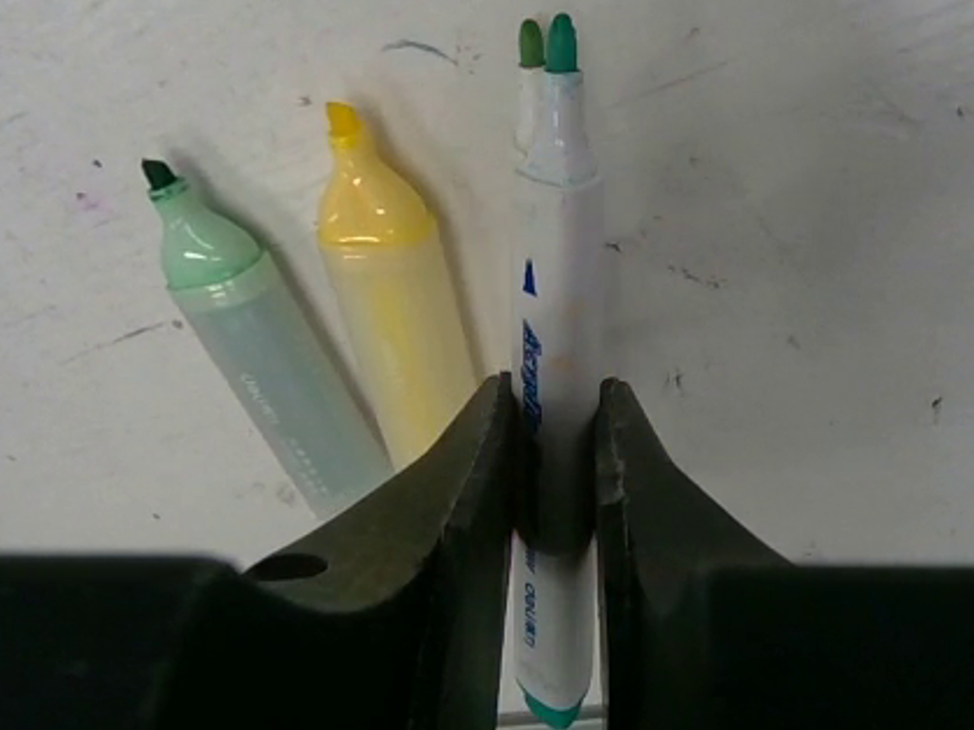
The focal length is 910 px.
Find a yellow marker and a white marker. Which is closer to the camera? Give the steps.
Yellow marker: pixel (377, 228), depth ≈ 16.6 cm
White marker: pixel (559, 184), depth ≈ 11.9 cm
Compare the depths: 11.9 < 16.6
Closer: white marker
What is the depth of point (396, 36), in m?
0.157
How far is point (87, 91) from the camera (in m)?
0.177
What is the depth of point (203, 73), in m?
0.169
